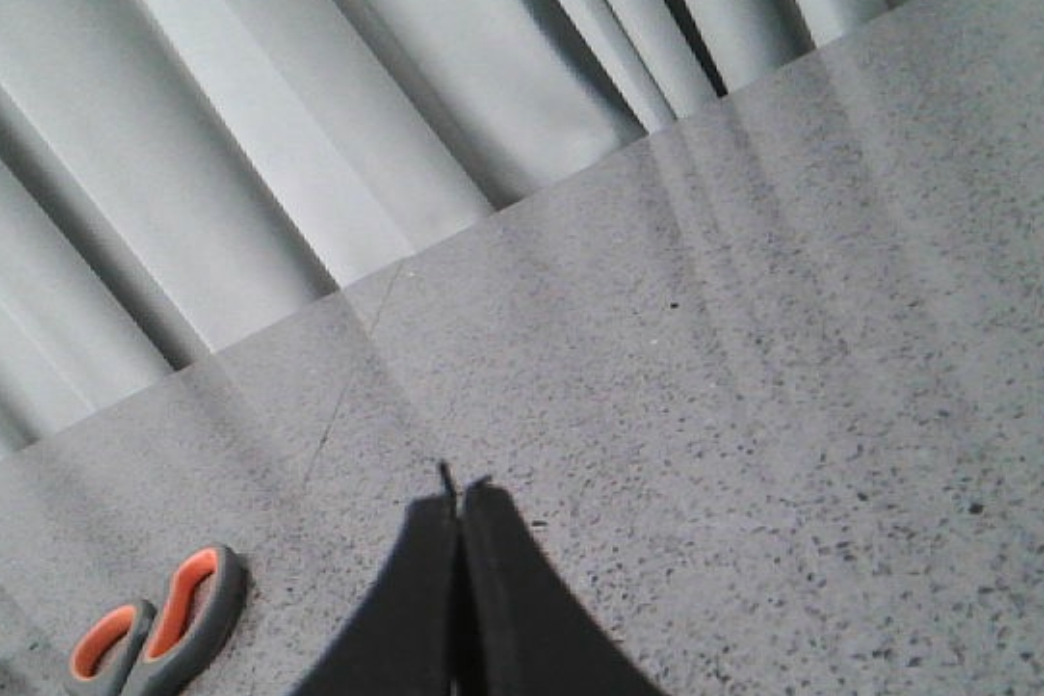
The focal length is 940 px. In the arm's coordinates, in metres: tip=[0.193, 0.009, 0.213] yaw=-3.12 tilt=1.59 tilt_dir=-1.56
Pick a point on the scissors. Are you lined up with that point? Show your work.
Scissors: pixel (133, 662)
Spot straight below the gripper: below the picture
Offset right in the picture ≈ -0.193 m
Offset up in the picture ≈ 0.189 m
Picture right, in the arm's axes = (cos(yaw), sin(yaw)) = (cos(-3.12), sin(-3.12)) = (-1.000, -0.022)
Picture up, in the arm's axes = (-sin(yaw), cos(yaw)) = (0.022, -1.000)
Move = offset right · picture right + offset up · picture up = -0.193 · (-1.000, -0.022) + 0.189 · (0.022, -1.000) = (0.197, -0.185) m
Goal = tip + move = (0.193, 0.009) + (0.197, -0.185) = (0.390, -0.176) m
Length of the move = √(0.197² + (-0.185)²) = 0.270 m
Lined up (within 0.02 m)? 0.270 ≥ 0.02, so no
